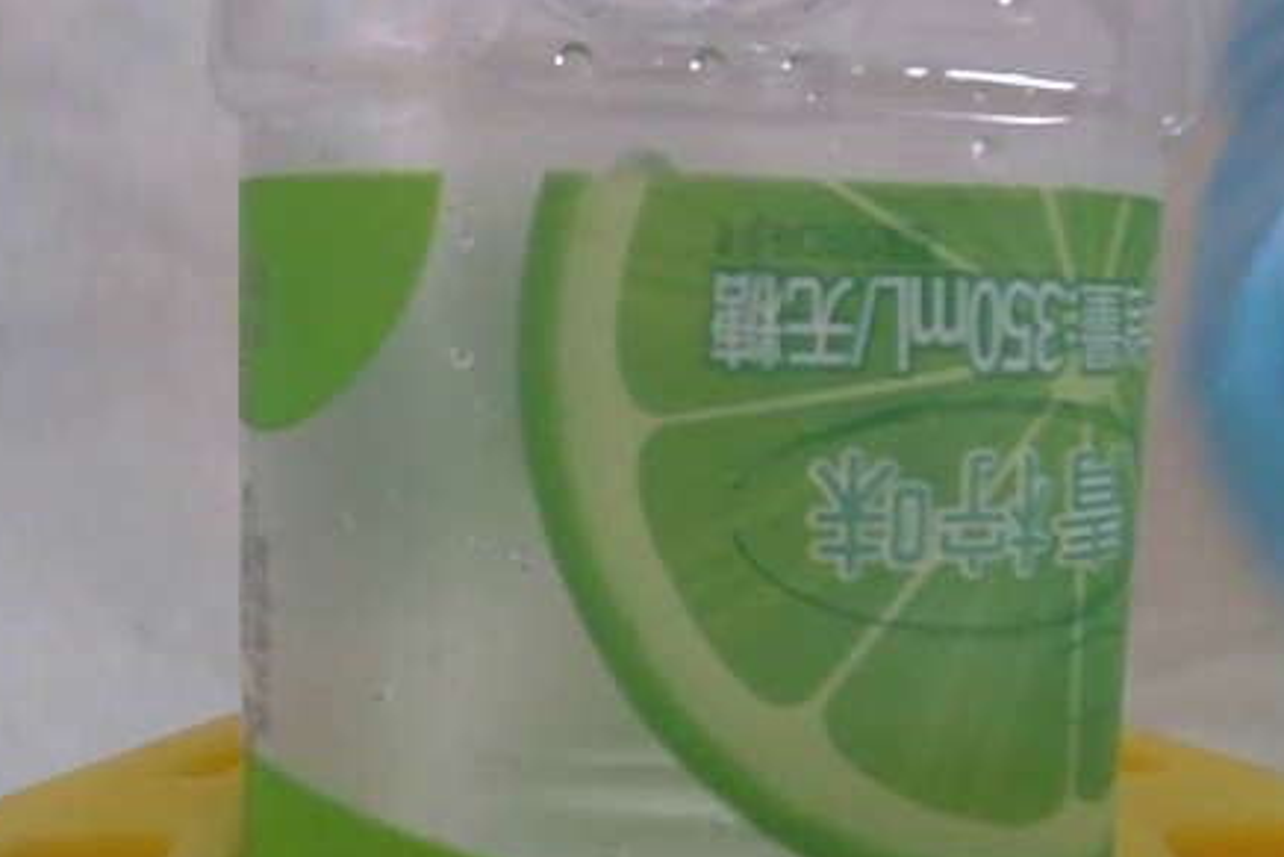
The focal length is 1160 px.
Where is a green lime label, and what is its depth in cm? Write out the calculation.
Position in the image: (834, 413)
Edges: (802, 852), (847, 185)
Apparent span = √((847 - 802)² + (852 - 185)²) = 669 px
Physical span ≈ 3.4 cm
Distance from the camera = focal length · physical span / apparent span = 1160 · 3.4 / 669 = 5.9 cm
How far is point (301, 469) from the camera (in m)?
0.063
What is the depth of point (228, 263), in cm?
30.4
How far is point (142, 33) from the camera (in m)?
0.321
